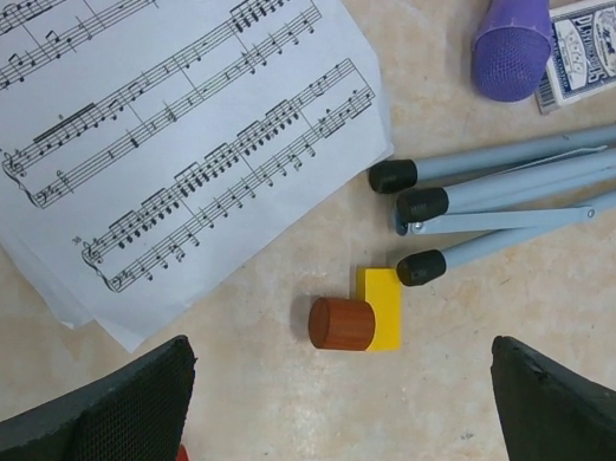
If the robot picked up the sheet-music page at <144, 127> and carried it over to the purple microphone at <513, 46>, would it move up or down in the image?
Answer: up
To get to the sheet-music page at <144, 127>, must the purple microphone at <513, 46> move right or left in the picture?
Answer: left
